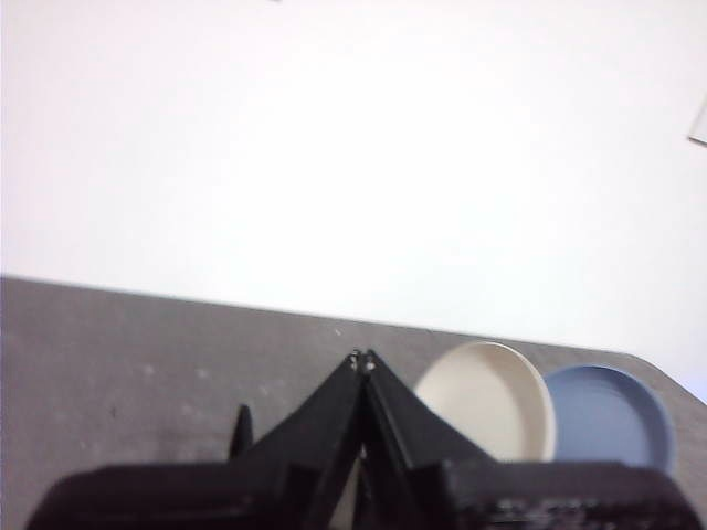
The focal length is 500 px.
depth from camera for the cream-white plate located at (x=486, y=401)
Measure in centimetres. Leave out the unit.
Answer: 53.4
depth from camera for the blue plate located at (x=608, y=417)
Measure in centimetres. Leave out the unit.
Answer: 57.6
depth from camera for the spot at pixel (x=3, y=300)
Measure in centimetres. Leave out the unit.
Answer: 66.4
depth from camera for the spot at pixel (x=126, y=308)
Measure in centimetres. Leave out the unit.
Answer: 73.1
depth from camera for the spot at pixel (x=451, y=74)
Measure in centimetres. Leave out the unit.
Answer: 77.1
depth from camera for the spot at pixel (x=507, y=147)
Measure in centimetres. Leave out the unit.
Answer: 84.9
